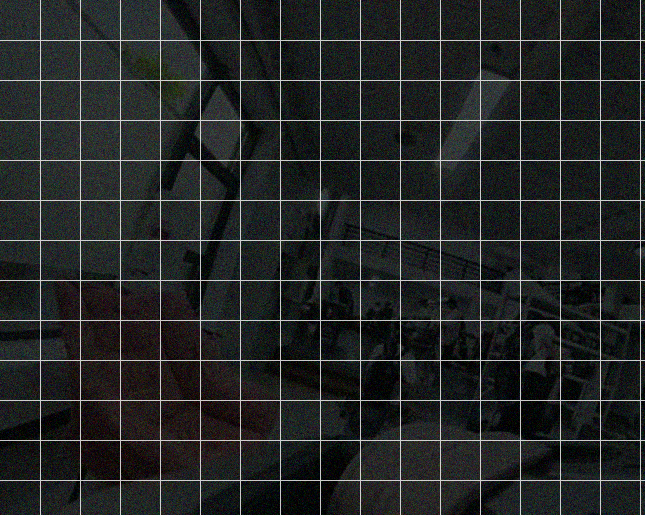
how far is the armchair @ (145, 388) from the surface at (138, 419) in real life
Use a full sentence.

The direct distance between the surface at (138, 419) and the armchair @ (145, 388) works out to 41 centimetres.

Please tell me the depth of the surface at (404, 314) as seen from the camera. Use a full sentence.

The camera is separated from the surface at (404, 314) by 473 centimetres.

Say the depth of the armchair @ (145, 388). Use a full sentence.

From where the picture was taken, the armchair @ (145, 388) is about 89 centimetres away.

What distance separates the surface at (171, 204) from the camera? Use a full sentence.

Seen from the camera, the surface at (171, 204) lies at a depth of 141 centimetres.

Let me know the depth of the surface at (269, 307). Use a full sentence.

From the look of it, the surface at (269, 307) is 277 centimetres from the camera.

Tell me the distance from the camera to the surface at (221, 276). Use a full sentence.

The estimated depth of the surface at (221, 276) from the camera is 270 centimetres.

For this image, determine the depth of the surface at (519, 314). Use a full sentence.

The surface at (519, 314) sits 322 centimetres from the camera.

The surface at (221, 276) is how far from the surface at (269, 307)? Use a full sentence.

The actual distance between the surface at (269, 307) and the surface at (221, 276) is close to 57 centimetres.

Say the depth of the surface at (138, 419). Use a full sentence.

Measured from the camera, the surface at (138, 419) is 56 centimetres away.

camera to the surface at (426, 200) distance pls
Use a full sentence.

The camera sees the surface at (426, 200) at a depth of 382 centimetres.

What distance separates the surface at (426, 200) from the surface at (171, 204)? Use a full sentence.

The surface at (426, 200) and the surface at (171, 204) are 337 centimetres apart.

